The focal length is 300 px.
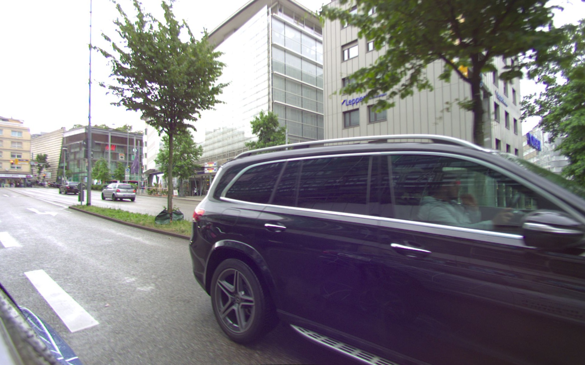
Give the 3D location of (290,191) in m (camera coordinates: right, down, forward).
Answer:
(0.03, 0.09, 2.72)

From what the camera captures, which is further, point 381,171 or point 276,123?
point 276,123

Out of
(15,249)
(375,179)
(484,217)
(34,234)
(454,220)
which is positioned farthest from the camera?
(34,234)

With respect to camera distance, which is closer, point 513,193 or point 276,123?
point 513,193

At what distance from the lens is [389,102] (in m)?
5.33

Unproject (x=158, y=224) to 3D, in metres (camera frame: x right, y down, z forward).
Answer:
(-4.17, 1.34, 9.79)

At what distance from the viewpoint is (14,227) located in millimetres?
10030

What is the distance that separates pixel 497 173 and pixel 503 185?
0.17 metres

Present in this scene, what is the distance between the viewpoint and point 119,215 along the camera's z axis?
1233 cm

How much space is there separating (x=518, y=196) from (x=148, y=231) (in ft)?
30.5

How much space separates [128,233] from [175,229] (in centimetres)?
144

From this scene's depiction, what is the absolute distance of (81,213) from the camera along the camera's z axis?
13.9 m

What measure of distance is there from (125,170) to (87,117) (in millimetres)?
41242

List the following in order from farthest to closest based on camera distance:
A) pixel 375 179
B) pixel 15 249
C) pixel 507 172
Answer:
pixel 15 249 → pixel 375 179 → pixel 507 172

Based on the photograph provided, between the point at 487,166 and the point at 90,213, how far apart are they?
1554cm

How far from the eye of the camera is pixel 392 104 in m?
5.32

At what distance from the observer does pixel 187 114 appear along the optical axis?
399 inches

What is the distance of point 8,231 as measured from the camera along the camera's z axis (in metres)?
9.41

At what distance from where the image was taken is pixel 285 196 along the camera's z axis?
2620mm

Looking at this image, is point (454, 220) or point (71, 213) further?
point (71, 213)

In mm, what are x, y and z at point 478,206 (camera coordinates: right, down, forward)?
(1814, 236, 2892)

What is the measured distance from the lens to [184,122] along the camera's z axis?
34.0ft

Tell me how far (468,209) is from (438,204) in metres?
0.37
